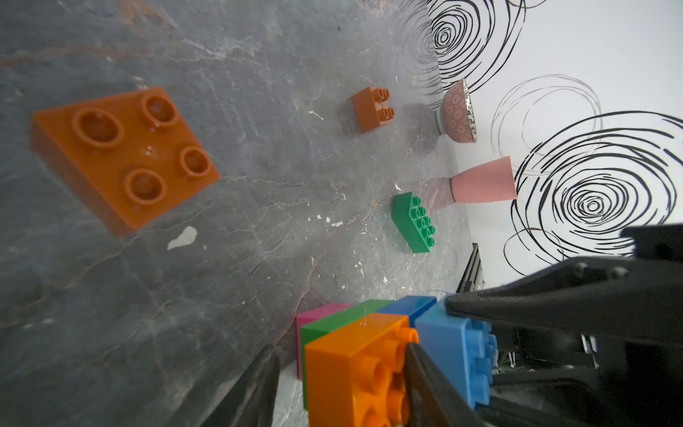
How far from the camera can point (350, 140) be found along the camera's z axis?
0.201 meters

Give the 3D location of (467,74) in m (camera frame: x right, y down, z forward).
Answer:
(0.323, -0.333, 0.596)

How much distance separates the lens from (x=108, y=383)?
7.0cm

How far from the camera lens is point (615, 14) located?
44.9 cm

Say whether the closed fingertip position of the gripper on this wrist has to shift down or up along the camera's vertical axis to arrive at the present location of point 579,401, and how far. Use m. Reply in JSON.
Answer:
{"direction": "down", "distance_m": 0.030}

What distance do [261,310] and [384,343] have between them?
0.196 feet

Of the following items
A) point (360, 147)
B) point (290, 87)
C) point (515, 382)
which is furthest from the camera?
point (360, 147)

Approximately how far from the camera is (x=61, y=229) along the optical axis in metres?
0.067

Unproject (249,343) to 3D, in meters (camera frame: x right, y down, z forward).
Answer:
(-0.040, 0.053, 0.106)

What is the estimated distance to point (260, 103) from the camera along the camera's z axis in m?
0.130

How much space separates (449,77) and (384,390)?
722mm

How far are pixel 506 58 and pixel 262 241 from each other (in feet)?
2.295

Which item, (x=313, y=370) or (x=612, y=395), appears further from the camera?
(x=612, y=395)

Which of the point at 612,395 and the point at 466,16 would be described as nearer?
the point at 612,395

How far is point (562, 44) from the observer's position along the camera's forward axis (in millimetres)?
495

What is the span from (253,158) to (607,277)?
0.169 metres

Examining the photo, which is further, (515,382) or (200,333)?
(515,382)

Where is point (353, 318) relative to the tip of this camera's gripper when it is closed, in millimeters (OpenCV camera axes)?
(7, -6, 16)

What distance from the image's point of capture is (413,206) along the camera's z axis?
0.248m

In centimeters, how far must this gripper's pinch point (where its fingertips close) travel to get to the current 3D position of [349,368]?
2.7

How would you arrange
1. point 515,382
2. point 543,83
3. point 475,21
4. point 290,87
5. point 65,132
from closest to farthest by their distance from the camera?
point 65,132, point 515,382, point 290,87, point 543,83, point 475,21

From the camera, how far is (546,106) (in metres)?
0.525

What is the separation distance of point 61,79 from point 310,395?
11.8cm

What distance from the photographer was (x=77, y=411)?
65mm

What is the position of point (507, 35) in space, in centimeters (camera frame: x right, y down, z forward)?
(38.4, -38.5, 54.1)

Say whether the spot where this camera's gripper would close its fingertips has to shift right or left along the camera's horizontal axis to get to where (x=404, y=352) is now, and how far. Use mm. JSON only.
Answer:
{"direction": "right", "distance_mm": 25}

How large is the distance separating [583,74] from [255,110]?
687 mm
